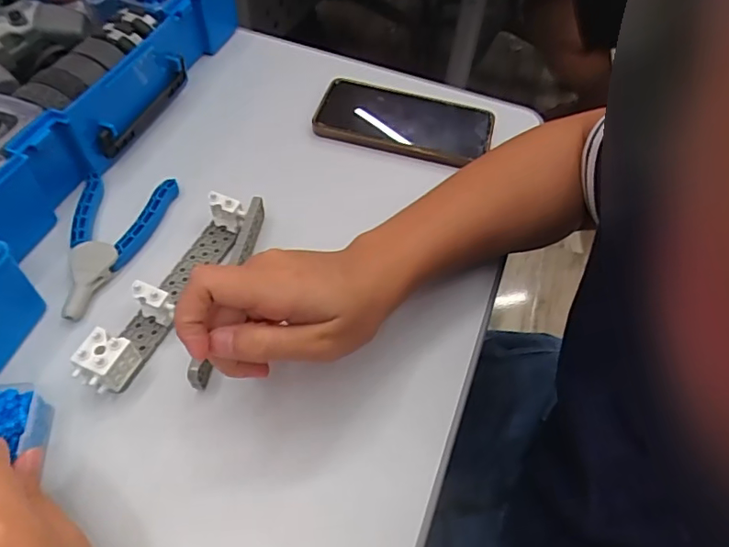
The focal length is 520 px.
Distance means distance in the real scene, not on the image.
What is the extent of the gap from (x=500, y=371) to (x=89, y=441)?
335 mm

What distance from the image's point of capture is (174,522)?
0.289m

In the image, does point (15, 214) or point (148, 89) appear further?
point (148, 89)

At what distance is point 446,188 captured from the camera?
0.365 meters

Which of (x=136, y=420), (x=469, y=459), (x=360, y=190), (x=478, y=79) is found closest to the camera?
(x=136, y=420)

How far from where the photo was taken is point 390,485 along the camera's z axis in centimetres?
30.9

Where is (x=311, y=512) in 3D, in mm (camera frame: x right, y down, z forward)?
(-30, 137, 299)

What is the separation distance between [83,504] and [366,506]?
157 millimetres

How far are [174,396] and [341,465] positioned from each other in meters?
0.113

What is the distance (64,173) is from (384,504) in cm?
33.7

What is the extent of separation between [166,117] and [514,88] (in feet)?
4.119

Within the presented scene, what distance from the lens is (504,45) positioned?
1.422 metres

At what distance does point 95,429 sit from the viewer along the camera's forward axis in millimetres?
316

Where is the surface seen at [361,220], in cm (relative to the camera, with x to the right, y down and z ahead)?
(-0.3, -5.2, 51.5)

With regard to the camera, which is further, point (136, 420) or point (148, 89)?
point (148, 89)

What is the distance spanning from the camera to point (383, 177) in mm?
475

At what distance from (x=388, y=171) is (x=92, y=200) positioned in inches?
9.58

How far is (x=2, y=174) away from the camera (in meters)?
0.341

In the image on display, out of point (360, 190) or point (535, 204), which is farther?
point (360, 190)

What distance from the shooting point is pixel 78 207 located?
39.1 cm

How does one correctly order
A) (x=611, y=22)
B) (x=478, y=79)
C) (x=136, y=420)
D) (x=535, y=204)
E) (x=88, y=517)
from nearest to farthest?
(x=88, y=517) < (x=136, y=420) < (x=535, y=204) < (x=611, y=22) < (x=478, y=79)

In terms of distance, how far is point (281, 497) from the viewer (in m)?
0.303

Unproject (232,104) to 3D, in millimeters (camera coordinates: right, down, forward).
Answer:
(-128, -164, 508)
